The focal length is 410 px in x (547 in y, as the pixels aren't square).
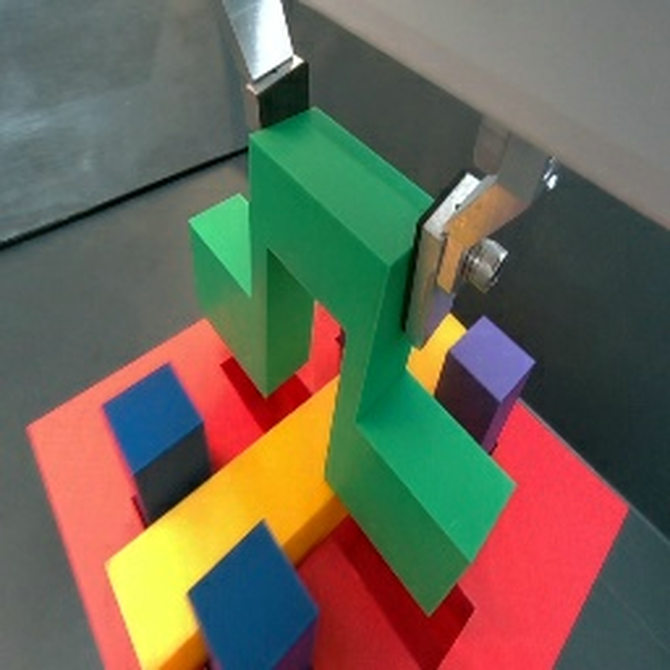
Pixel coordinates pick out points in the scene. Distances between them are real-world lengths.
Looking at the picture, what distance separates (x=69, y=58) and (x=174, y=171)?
0.397ft

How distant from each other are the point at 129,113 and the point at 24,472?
29.2 cm

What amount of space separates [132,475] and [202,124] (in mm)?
391

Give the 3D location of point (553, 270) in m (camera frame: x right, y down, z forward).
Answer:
(0.162, -0.034, 0.291)

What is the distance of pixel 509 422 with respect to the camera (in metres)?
0.24

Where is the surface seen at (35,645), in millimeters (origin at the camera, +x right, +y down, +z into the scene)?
(-150, 120, 208)

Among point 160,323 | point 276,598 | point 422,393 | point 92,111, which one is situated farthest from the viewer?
point 92,111

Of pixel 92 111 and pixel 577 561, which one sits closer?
pixel 577 561

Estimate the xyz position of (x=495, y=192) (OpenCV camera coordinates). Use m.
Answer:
(0.039, -0.025, 0.094)

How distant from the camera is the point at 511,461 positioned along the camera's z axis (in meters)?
0.23

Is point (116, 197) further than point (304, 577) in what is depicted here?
Yes

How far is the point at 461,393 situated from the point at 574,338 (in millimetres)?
146

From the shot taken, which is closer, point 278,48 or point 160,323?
point 278,48

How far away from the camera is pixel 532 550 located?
199 millimetres

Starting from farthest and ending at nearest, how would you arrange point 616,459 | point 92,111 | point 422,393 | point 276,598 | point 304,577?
point 92,111 > point 616,459 > point 304,577 > point 422,393 > point 276,598

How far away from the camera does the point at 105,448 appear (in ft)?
0.69

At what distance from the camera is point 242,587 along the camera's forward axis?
128mm

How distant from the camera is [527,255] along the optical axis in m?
0.30

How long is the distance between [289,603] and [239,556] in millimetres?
20

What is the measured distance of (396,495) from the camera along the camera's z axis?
140 mm

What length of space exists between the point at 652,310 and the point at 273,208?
0.25 m

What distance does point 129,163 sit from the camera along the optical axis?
0.42 m

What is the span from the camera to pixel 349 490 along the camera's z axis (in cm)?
16.6
